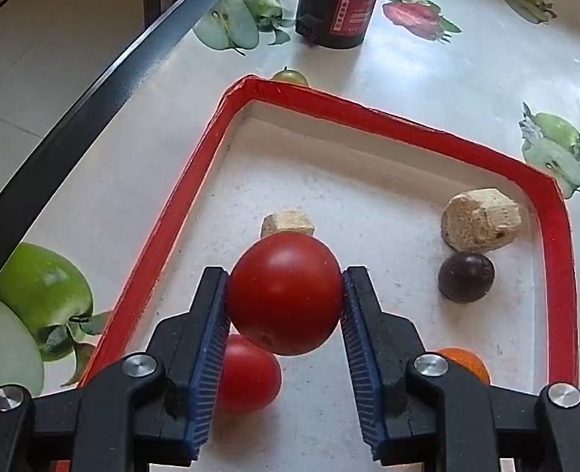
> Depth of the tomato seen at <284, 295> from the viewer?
Roughly 10.6 cm.
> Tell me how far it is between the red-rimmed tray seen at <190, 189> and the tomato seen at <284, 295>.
Roughly 11.4 cm.
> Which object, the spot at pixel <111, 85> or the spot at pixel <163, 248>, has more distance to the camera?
The spot at pixel <111, 85>.
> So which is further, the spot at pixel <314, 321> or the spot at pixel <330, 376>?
The spot at pixel <330, 376>.
